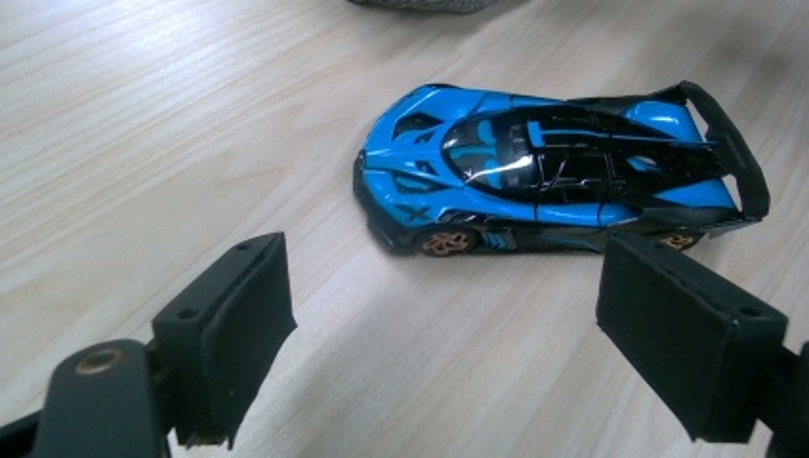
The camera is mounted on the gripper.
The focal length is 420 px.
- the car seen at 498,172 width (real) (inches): 2.3
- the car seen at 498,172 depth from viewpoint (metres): 0.150
